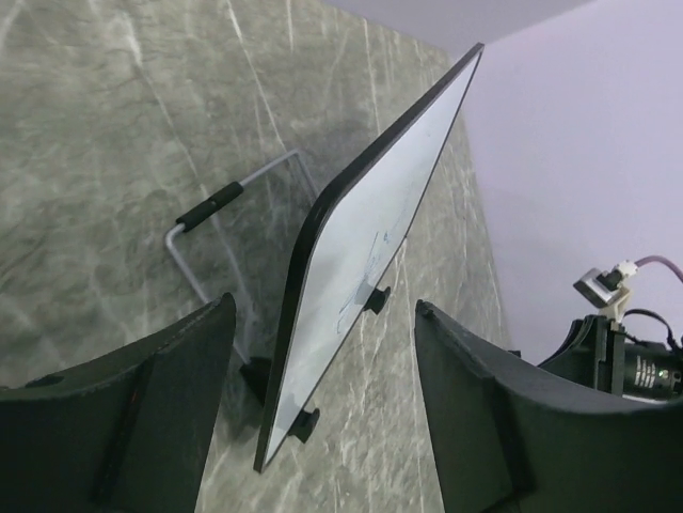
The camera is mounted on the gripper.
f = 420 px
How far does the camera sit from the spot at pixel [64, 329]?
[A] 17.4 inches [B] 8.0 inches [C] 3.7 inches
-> [B]
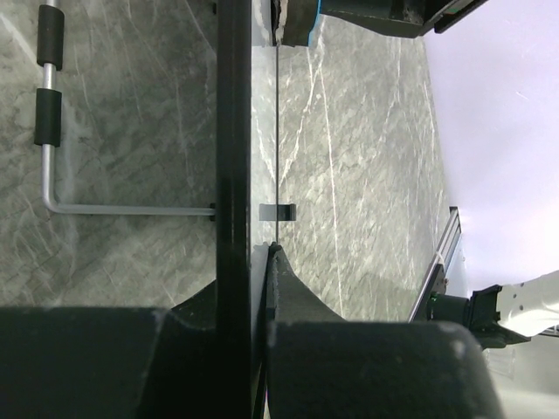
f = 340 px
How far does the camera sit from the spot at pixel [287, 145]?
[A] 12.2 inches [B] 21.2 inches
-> [A]
